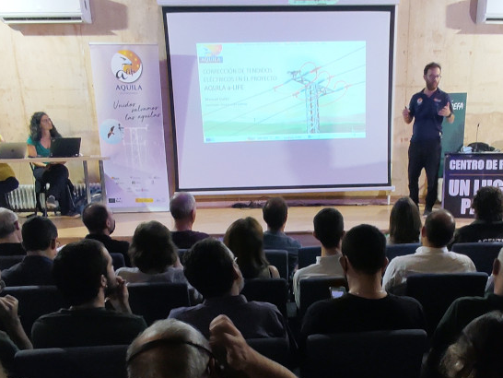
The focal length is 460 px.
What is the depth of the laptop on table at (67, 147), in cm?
532.0
